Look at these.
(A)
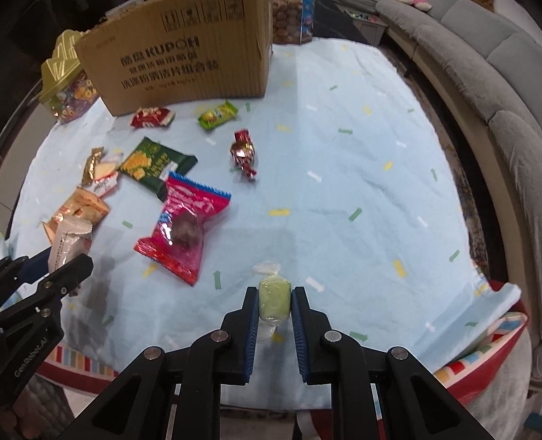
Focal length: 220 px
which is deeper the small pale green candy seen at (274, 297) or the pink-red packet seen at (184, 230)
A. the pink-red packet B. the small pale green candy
A
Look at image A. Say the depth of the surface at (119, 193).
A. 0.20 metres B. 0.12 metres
A
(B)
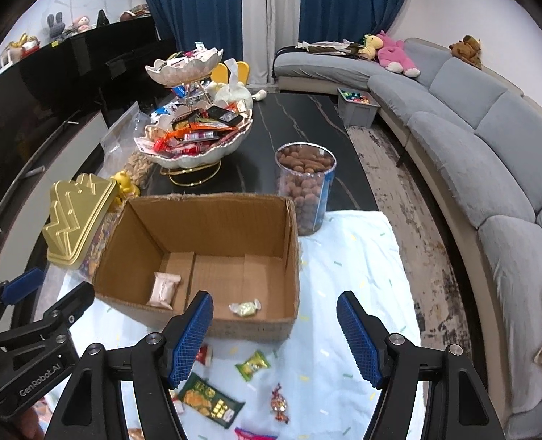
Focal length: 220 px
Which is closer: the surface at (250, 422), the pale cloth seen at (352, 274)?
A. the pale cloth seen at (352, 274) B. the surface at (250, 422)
B
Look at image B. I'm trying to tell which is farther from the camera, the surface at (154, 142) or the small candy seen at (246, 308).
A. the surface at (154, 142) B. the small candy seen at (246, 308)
A
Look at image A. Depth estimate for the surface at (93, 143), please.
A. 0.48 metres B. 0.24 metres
B
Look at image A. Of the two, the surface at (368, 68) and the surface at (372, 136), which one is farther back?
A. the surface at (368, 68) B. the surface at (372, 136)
A
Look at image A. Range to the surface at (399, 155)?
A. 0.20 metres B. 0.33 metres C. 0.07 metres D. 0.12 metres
A
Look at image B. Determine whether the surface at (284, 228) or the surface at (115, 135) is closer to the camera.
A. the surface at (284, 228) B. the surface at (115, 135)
A
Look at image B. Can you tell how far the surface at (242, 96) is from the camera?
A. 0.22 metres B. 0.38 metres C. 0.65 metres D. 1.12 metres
C
